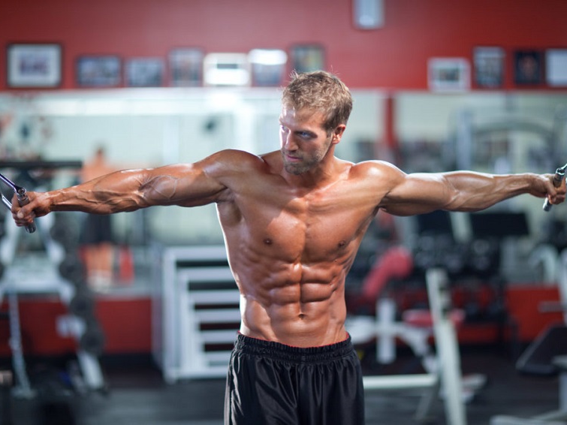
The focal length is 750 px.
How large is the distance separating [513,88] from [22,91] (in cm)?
380

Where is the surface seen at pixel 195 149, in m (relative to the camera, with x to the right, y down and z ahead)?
(-0.69, -0.50, 5.92)

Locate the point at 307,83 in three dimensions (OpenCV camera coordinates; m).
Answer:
(0.06, -0.34, 1.96)

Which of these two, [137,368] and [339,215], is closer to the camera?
[339,215]

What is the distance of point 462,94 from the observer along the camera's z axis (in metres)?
5.91

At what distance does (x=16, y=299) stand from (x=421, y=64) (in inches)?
137

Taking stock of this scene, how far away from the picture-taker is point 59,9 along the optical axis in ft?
18.3

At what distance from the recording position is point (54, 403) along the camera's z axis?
4385 mm

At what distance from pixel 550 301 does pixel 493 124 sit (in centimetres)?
152

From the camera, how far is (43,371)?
4846 mm

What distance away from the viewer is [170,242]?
5.56m

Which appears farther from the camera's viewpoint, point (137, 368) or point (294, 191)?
point (137, 368)

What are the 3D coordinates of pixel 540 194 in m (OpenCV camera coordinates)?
(0.79, -0.06, 2.27)

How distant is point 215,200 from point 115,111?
3.94 metres

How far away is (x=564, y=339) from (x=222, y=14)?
3.51 m

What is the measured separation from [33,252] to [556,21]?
4412 mm

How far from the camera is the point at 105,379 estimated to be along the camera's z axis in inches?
201

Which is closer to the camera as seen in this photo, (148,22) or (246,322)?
(246,322)

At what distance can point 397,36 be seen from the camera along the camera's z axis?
19.2ft

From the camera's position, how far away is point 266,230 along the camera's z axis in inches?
80.8

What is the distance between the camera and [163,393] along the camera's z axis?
4761 millimetres
